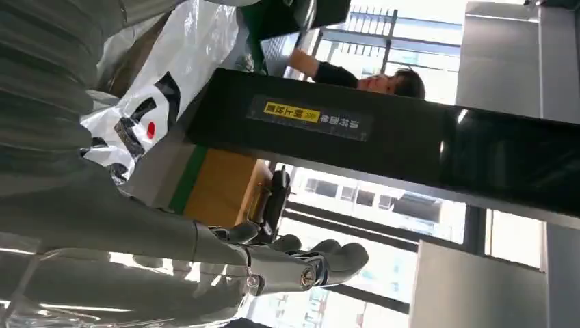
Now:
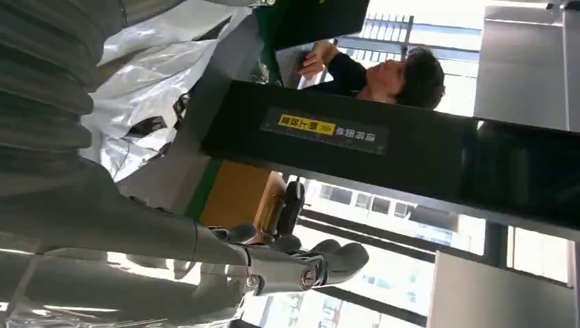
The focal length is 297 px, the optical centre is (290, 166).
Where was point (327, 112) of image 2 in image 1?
[311, 100]
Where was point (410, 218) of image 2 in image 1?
[393, 210]
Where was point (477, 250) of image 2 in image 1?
[457, 239]
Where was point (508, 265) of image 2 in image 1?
[486, 252]
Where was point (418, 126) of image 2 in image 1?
[401, 114]
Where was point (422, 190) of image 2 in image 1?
[405, 176]
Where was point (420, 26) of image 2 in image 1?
[404, 21]
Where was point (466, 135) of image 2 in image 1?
[445, 123]
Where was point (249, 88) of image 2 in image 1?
[234, 76]
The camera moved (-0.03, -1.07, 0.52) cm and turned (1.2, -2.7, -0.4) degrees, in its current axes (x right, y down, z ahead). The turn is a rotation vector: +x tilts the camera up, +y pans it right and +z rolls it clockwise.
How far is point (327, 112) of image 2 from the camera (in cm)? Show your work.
In image 1: (311, 100)
Lens distortion: small
Without the rotation = (311, 100) rotated by (-1.2, 2.7, 0.4) degrees = (325, 106)
Parallax in y = 106 - 112 = -6 px, too small to triangulate
Depth ≈ 49.7 cm
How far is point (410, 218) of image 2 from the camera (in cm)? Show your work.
In image 1: (393, 210)
Lens distortion: small
Without the rotation = (393, 210) rotated by (-1.2, 2.7, 0.4) degrees = (409, 218)
Parallax in x = 409 - 410 = -1 px, too small to triangulate
Depth ≈ 308.5 cm
